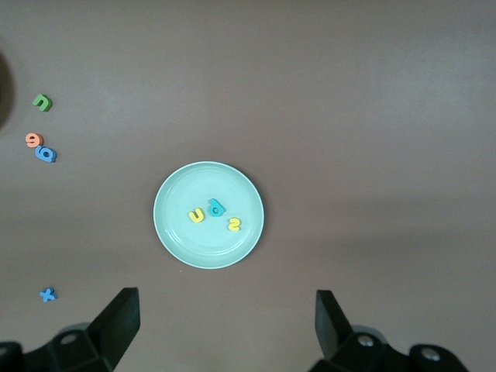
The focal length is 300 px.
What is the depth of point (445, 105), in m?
0.524
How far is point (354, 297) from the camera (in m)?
0.583
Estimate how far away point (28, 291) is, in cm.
59.8
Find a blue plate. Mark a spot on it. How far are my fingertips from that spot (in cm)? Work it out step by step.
Where the fingertips would meet: at (230, 296), depth ≈ 16.4 cm
Blue plate: at (205, 244), depth ≈ 56.7 cm
Ahead = object depth − fingertip depth = 56.7 − 16.4 = 40.3 cm
Right of the fingertips ≈ -7.3 cm
Down from the fingertips ≈ 4.8 cm
Straight-line distance = √(ahead² + right² + down²) = √(40.3² + (-7.3)² + 4.8²) = 41.2 cm
